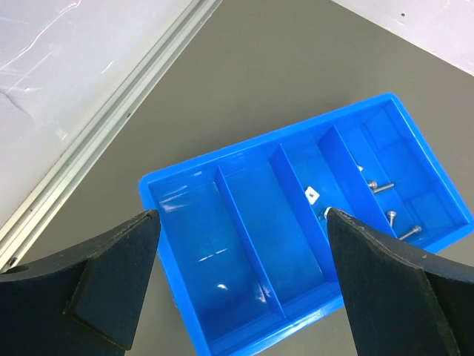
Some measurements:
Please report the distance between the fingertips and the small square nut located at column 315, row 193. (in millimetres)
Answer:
273
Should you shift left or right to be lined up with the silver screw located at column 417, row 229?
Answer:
right
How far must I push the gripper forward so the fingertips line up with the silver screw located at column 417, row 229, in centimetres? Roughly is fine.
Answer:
13
